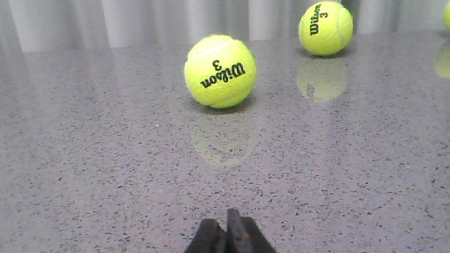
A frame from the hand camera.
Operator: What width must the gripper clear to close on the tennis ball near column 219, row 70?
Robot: The estimated width of the tennis ball near column 219, row 70 is 65 millimeters.
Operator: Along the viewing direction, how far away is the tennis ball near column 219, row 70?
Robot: The tennis ball near column 219, row 70 appears at a camera distance of 343 millimeters.
